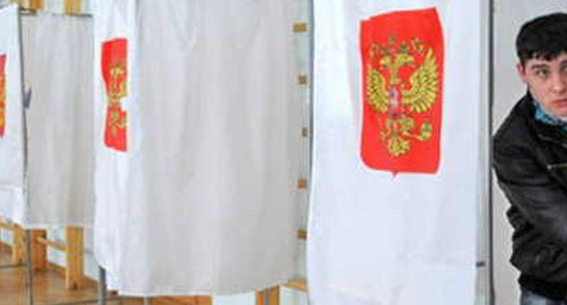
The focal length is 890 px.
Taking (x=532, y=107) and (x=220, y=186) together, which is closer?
(x=532, y=107)

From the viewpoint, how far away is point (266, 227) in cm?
278

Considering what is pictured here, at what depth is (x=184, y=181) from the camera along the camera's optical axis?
104 inches

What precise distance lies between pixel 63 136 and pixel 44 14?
1.70 ft

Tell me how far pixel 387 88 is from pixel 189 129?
852mm

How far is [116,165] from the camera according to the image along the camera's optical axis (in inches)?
106

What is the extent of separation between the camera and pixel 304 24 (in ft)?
10.6

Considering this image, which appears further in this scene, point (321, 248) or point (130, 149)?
point (130, 149)

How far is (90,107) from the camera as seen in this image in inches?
148

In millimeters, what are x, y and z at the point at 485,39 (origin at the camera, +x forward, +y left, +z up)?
(1799, -408, 228)

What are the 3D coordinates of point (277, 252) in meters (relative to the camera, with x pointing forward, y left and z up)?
(2.81, 0.02, -0.32)

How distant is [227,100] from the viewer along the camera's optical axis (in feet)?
8.82

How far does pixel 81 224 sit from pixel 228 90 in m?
1.39

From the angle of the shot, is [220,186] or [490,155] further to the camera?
[220,186]

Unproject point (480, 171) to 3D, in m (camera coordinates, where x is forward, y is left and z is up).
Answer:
(1.90, -0.42, -0.04)

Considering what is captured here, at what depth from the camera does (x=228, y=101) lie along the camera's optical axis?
2693mm

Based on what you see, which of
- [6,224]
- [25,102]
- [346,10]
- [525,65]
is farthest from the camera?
[6,224]

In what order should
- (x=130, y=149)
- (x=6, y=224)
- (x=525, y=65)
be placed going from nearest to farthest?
(x=525, y=65) < (x=130, y=149) < (x=6, y=224)

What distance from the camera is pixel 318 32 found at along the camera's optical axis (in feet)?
7.15

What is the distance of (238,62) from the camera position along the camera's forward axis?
2.70 meters

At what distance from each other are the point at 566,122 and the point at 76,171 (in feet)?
8.19

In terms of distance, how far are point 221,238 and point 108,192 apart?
38 centimetres

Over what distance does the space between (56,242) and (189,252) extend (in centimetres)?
311
